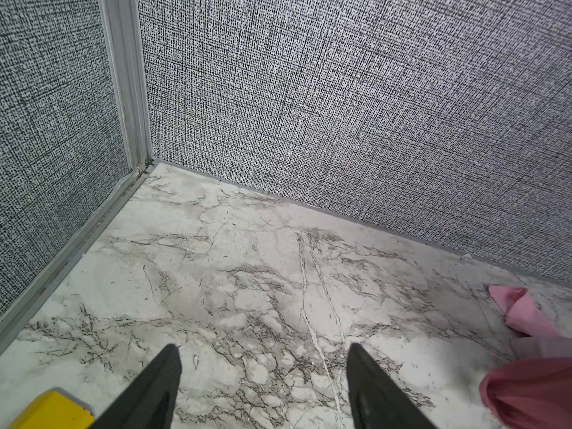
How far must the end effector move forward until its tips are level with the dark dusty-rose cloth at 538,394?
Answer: Approximately 11 cm.
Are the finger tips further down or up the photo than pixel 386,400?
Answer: In the photo, the finger tips appear further up.
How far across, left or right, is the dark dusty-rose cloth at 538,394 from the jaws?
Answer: Around 35 cm right.
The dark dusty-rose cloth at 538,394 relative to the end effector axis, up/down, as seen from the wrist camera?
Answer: Estimate: 23 cm down.
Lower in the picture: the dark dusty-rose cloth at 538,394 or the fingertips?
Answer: The dark dusty-rose cloth at 538,394 is lower in the picture.
